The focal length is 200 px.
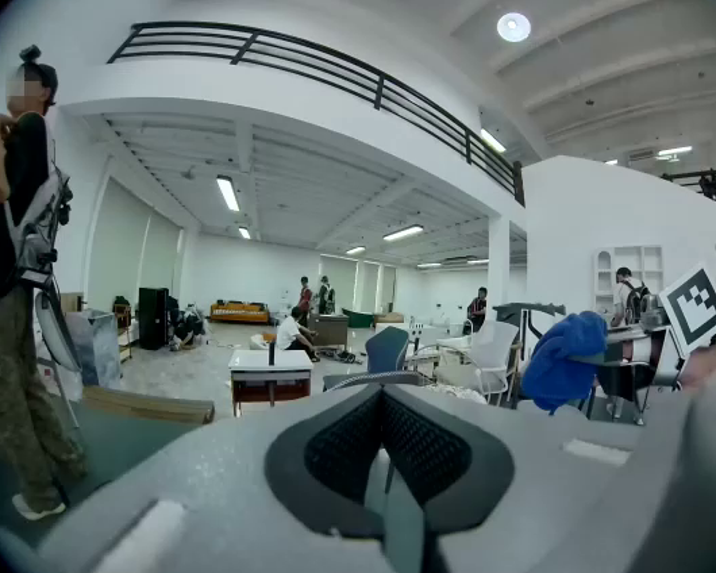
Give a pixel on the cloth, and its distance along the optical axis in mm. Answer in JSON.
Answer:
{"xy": [562, 361], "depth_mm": 161}

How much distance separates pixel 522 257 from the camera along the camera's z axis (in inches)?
179.61

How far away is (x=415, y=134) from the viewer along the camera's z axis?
1789 millimetres

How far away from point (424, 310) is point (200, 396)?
547.5 cm

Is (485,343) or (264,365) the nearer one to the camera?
(264,365)

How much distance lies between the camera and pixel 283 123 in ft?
4.561

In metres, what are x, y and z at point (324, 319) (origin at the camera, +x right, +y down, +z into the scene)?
(-0.697, 0.692, 4.240)

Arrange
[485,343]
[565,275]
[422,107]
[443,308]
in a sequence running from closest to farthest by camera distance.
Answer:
[485,343], [422,107], [565,275], [443,308]

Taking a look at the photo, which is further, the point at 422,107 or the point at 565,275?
the point at 565,275

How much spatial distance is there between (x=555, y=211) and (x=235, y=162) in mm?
5050

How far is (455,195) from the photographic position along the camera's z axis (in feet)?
7.262

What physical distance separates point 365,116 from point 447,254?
4510 millimetres

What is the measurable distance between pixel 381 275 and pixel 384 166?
12.600 ft

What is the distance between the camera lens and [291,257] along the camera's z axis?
570.9cm

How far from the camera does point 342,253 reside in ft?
19.619

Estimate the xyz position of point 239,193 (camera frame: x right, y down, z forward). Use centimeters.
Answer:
(-215.7, -166.1, 328.8)

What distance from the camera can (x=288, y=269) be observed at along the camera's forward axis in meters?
5.685

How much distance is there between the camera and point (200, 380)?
7.515 feet
